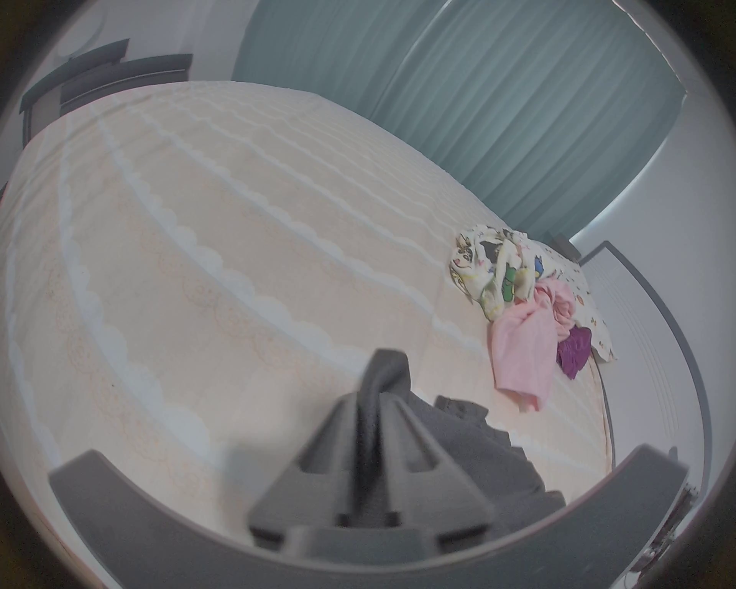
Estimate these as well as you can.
### Camera-to-surface at <421, 135> range (inches)? Digits only.
42.9

### Please compute the straight-line distance between the surface at <334, 246> and the surface at <421, 135>. In inches, please. Digits only.
56.4

### What's the distance to the surface at <485, 258> from the camera position (inches)? Digits only.
9.5

### How far is the surface at <281, 408> away from the surface at <214, 316> (inches)? Digits only.
2.4

### I'm trying to figure out how much farther back the surface at <494, 423> is than the surface at <281, 408>. Any idea (inches)? Digits only.
2.2

### Checking: how far is the surface at <469, 300> from my camera right now (inches)? Digits only.
9.1

